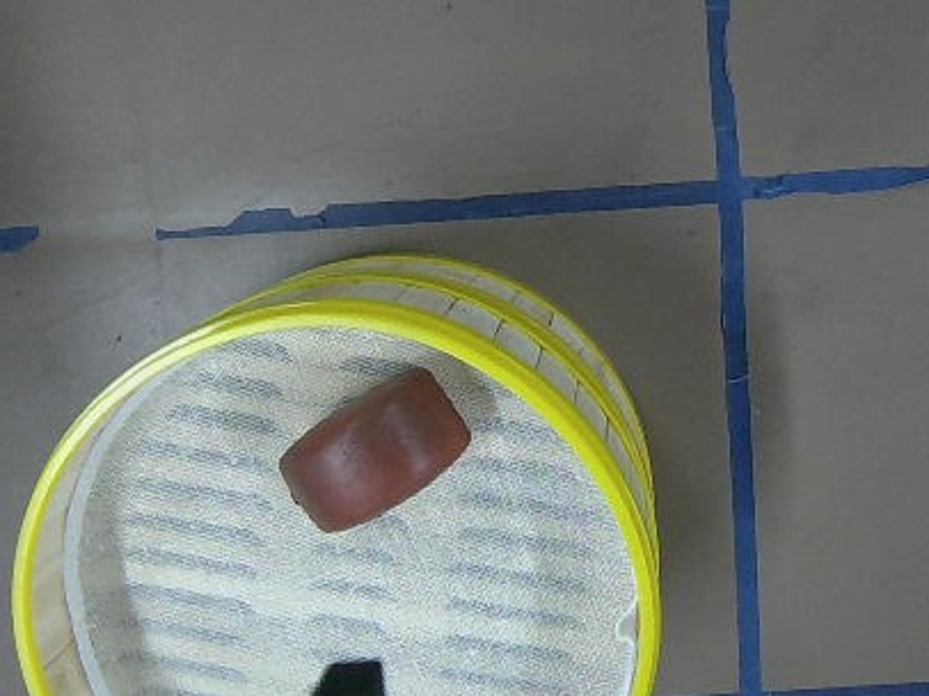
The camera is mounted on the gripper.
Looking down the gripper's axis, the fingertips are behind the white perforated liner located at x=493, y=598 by 23.1 centimeters.
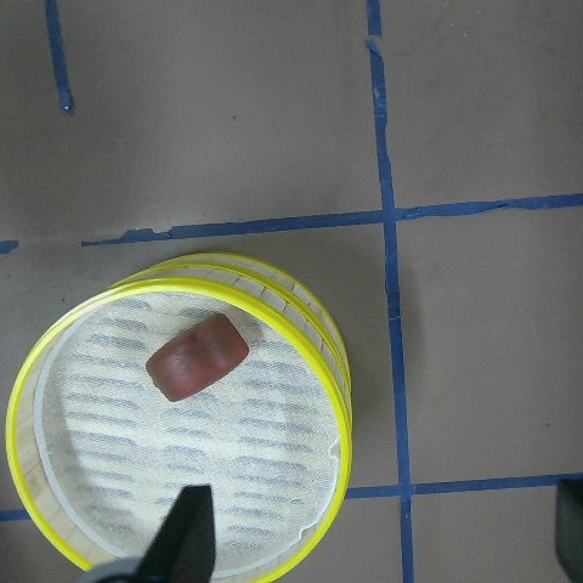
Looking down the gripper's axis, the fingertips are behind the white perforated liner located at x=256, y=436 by 22.9 centimeters.
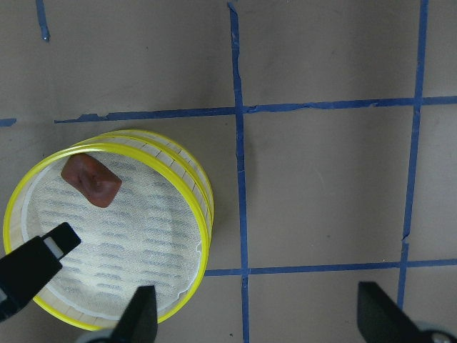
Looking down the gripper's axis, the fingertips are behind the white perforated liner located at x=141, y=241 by 23.0 centimeters.
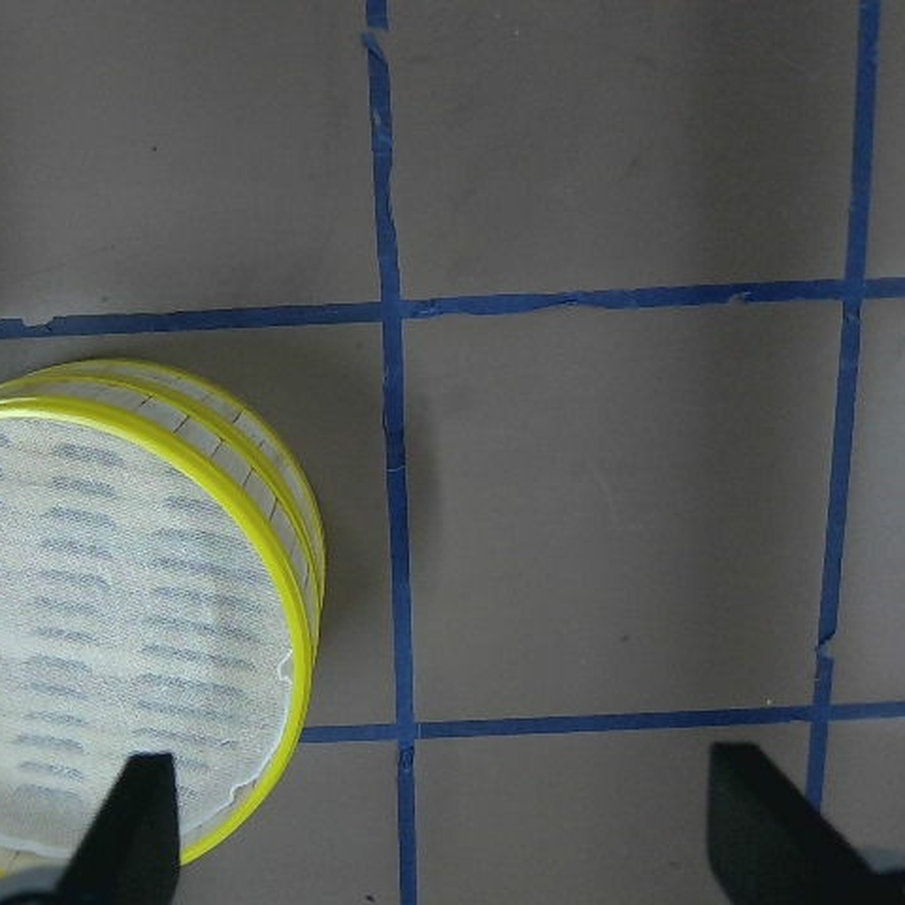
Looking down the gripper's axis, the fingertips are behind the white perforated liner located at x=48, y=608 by 23.3 centimeters.
